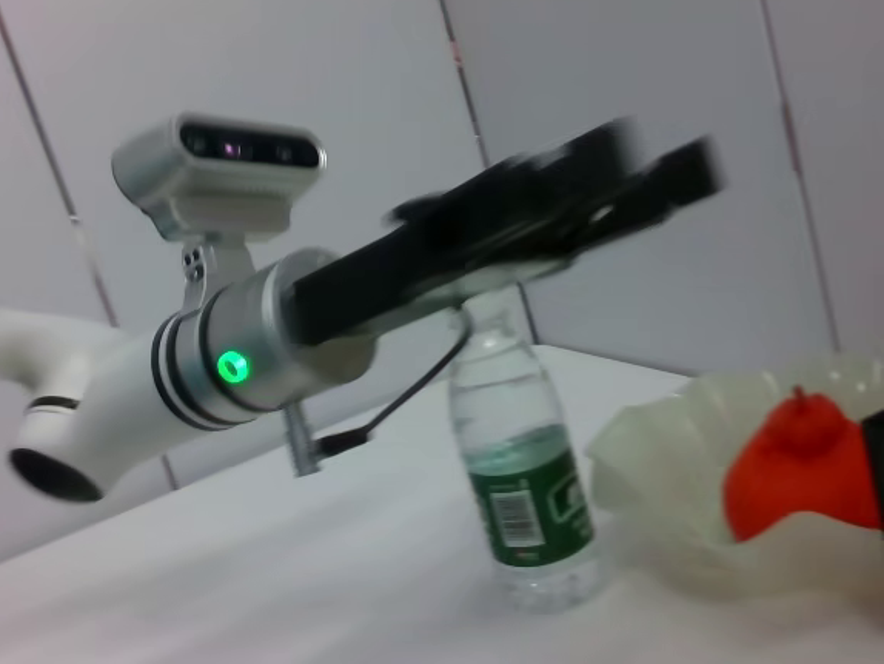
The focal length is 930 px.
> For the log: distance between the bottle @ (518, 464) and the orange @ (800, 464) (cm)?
14.1 centimetres
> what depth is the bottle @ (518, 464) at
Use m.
0.484 metres
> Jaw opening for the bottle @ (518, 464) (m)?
0.058 metres
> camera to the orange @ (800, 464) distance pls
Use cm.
47.7 centimetres
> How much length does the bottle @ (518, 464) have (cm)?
16.1 centimetres
